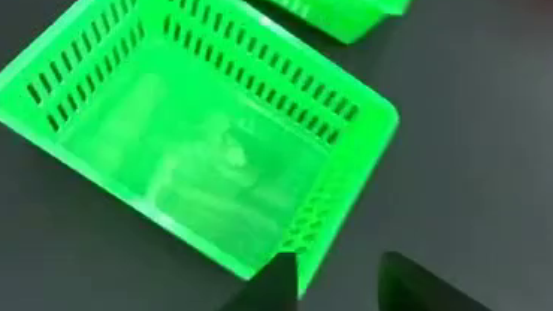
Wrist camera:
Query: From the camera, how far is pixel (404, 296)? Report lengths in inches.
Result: 3.3
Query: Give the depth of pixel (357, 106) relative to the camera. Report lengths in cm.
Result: 25.3
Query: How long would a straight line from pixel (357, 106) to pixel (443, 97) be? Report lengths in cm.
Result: 10.3
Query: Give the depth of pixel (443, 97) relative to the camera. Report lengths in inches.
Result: 12.9
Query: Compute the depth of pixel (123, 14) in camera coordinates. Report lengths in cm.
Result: 25.4
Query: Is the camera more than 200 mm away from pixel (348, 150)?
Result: Yes
